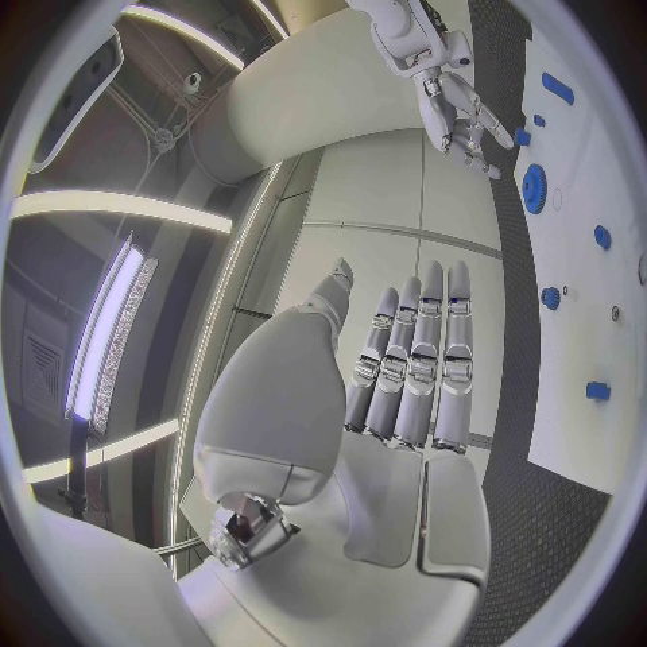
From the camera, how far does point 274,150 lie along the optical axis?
1.332m

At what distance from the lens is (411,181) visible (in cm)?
106.9

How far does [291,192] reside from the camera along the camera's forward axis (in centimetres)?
185.6

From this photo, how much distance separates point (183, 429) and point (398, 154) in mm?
2672

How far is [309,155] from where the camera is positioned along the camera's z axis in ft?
6.199

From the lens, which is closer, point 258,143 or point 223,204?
point 258,143

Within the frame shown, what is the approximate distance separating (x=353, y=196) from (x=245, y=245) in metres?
1.151

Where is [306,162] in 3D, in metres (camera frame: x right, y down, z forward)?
(-0.242, -1.594, 1.881)

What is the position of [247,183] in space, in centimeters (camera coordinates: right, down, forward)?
(-86.0, -123.6, 165.2)

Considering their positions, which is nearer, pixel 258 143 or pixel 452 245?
pixel 452 245

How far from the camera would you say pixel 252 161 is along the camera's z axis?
1.404 m

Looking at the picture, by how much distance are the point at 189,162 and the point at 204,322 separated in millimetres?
1245

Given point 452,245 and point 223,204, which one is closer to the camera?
point 452,245

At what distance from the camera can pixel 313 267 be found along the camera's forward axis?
4.096 feet

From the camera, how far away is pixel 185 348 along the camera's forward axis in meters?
1.361

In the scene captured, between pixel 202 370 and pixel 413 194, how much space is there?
211.0cm

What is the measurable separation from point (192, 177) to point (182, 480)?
2380 millimetres

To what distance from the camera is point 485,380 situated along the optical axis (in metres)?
0.740

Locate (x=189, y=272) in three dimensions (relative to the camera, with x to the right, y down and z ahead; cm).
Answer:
(-128.3, -39.8, 140.1)

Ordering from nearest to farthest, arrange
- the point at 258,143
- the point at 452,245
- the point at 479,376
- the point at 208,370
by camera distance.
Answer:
the point at 479,376 < the point at 452,245 < the point at 258,143 < the point at 208,370

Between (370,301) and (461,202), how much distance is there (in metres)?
0.843

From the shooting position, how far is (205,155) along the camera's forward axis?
1203mm

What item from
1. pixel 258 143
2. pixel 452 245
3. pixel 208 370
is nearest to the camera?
pixel 452 245
